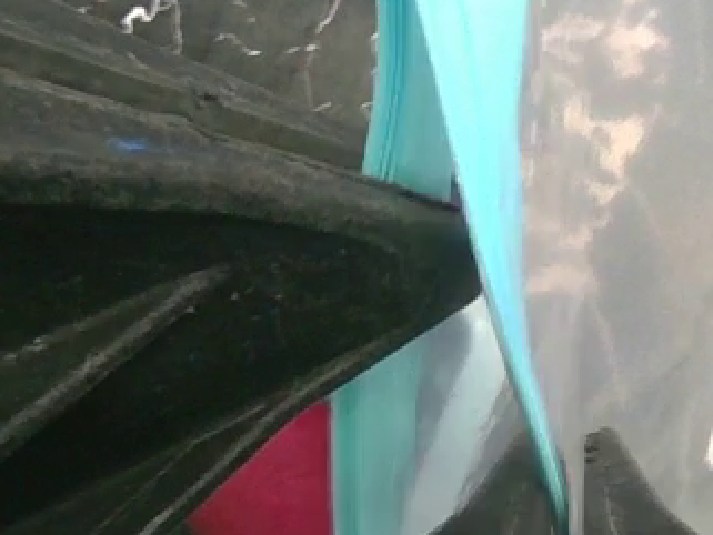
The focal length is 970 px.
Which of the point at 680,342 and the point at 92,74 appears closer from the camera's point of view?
the point at 92,74

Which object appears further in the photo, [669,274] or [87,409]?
[669,274]

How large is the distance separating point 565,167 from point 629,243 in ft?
0.107

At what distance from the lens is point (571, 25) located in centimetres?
31.4

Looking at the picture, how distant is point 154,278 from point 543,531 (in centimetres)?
5.1

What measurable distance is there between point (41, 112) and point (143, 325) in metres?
0.024

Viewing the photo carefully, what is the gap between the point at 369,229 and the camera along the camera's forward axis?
0.102 metres

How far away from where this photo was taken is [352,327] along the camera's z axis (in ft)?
0.363

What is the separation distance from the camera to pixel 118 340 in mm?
94

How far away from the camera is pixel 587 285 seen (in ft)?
1.011

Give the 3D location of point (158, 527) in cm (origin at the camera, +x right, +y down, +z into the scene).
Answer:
(-2.0, 2.7, 10.6)

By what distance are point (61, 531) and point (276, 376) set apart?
2.6cm

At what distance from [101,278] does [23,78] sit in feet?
0.056

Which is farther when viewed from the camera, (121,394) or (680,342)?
(680,342)

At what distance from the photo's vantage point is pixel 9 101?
0.077 metres

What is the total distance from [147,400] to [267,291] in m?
0.016

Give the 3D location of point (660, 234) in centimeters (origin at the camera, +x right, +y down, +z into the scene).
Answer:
(10.0, -1.2, 30.7)

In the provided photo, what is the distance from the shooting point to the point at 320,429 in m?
0.263

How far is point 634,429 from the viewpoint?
30.3 cm

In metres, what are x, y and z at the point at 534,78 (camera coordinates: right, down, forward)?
(0.058, -0.062, 0.314)

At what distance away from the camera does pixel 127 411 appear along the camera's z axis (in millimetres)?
101
